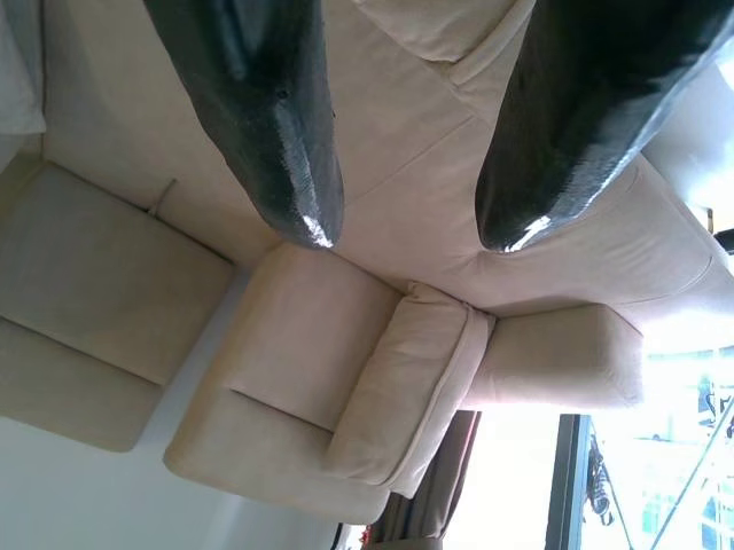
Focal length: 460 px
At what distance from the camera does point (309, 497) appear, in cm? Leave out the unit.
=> 109.2
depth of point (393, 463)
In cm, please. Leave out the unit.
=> 107.6
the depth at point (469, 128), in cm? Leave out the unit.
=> 66.4
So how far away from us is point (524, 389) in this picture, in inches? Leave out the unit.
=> 43.6
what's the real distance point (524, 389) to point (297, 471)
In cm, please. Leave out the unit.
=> 57.5
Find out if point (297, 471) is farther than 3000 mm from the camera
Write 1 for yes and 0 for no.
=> 0
